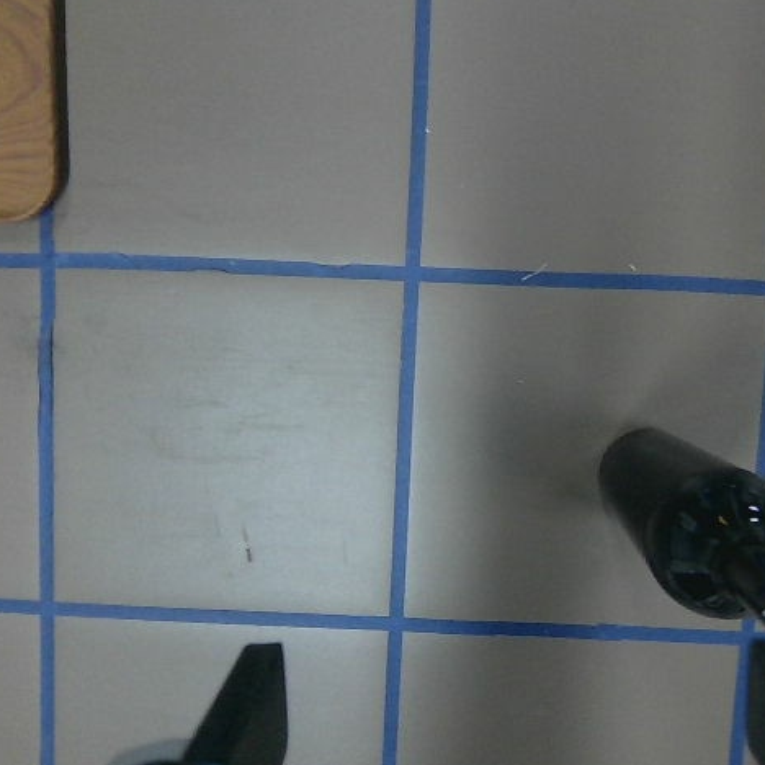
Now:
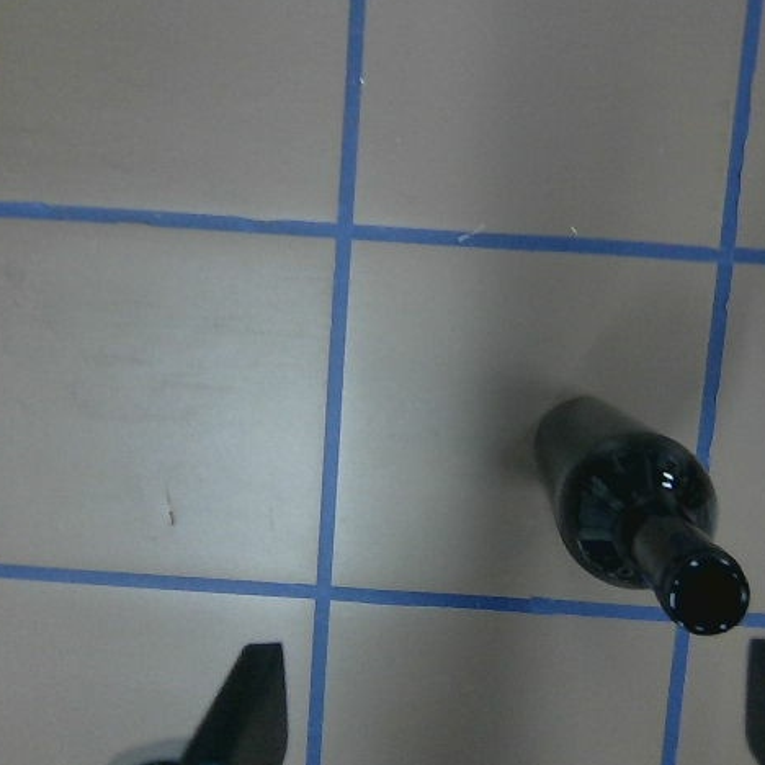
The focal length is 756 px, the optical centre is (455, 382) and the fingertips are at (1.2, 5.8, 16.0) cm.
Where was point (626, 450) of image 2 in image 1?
[710, 486]
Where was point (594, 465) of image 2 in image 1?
[681, 501]
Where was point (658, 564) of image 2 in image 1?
out of view
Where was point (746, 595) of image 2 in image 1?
out of view
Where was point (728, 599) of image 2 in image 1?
out of view
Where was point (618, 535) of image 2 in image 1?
[715, 568]
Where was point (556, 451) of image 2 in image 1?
[629, 484]
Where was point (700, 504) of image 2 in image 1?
out of view
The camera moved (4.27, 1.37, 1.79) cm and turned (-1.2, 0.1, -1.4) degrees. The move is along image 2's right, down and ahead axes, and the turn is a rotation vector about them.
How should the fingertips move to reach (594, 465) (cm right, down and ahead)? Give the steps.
Same point in image 1: (681, 501)
Lens distortion: small
Without the rotation = (681, 501) rotated by (1.2, -0.1, 1.4) degrees = (676, 490)
Parallax in x = 676 − 594 = 82 px
Pixels from centre = 676 − 455 = 221 px
Depth = (focal length × move right − pixels from centre × move ahead) / parallax = (756 × 4.27 − 221 × 1.79) / 82 = (3228.12 − 395.59) / 82 = 2832.53 / 82 = 34.5 cm
Right of the camera = (x − centre x) × depth / focal length = (594 − 455) × 34.5 / 756 = 6.3 cm
Down from the camera = (y − centre y) × depth / focal length = (465 − 382) × 34.5 / 756 = 3.8 cm
Offset = (right, down, depth) − fingertips = (6.3, 3.8, 34.5) − (1.2, 5.8, 16.0) = (5.1, -2.0, 18.5) cm
Between the fingers? no
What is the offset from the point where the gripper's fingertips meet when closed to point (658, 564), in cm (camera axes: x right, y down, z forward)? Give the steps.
Same point in image 1: out of view, so can't triangulate
Estimated depth ≈ 25.9 cm
Right of the camera = (x − centre x) × depth / focal length = (658 − 455) × 25.9 / 756 = 7.0 cm
Down from the camera = (y − centre y) × depth / focal length = (564 − 382) × 25.9 / 756 = 6.2 cm
Offset = (right, down, depth) − fingertips = (7.0, 6.2, 25.9) − (1.2, 5.8, 16.0) = (5.8, 0.4, 9.9) cm
Between the fingers? no
